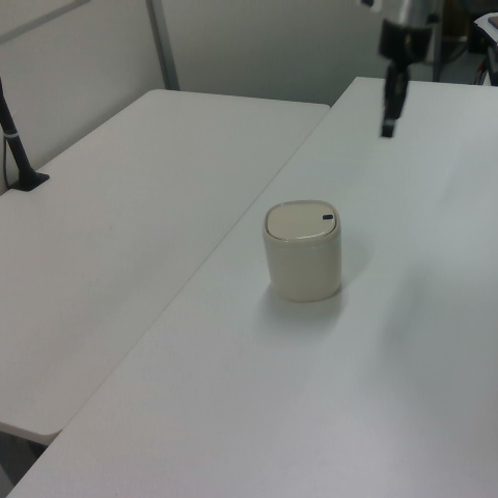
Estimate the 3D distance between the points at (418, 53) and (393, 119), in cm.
11.1
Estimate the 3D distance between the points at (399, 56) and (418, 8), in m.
0.072
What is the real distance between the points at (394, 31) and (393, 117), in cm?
13.4
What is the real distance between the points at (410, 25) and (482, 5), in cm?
14.1
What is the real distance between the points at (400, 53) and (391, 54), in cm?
1.4
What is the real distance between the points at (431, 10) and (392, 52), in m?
0.078
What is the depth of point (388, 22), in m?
0.932
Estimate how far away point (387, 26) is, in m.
0.914
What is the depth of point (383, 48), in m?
0.930
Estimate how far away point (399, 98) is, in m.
0.932
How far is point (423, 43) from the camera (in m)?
0.914
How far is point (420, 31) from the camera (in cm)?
91.4
